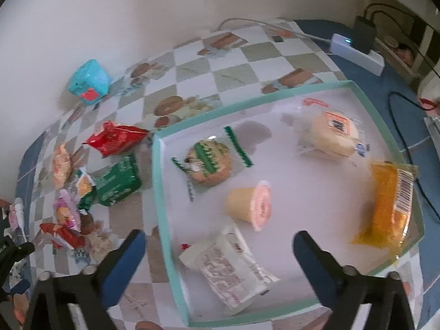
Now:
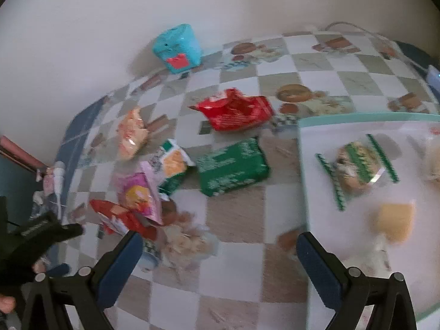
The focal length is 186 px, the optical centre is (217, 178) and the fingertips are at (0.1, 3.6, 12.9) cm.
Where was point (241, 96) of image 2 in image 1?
[112, 127]
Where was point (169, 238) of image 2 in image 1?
[92, 242]
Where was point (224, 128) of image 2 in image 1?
[109, 152]
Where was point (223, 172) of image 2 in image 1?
[109, 186]
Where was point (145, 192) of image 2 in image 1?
[66, 210]
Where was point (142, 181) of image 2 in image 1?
[63, 203]
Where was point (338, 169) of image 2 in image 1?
[186, 167]
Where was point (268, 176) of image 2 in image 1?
[141, 184]
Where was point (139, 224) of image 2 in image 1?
[73, 236]
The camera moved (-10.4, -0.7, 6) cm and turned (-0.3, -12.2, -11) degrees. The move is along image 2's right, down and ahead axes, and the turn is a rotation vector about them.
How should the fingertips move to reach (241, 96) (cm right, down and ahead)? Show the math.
Match in image 1: (112, 127)
Lens distortion: too large to triangulate
Estimated depth ≈ 17.5 cm
Right of the camera ≈ 2.4 cm
Down from the camera ≈ -8.4 cm
Offset = (right, down, depth) - fingertips = (2.4, -8.4, 17.5) - (0.1, 3.6, 12.9) = (2.3, -12.0, 4.6) cm
Would closing now pinch that exact spot? no
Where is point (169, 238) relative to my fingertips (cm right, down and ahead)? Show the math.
Match in image 1: (92, 242)
Lens distortion: too large to triangulate
Estimated depth ≈ 21.2 cm
Right of the camera ≈ -5.8 cm
Down from the camera ≈ 7.3 cm
Offset = (right, down, depth) - fingertips = (-5.8, 7.3, 21.2) - (0.1, 3.6, 12.9) = (-5.9, 3.7, 8.3) cm
Would closing now pinch that exact spot? no
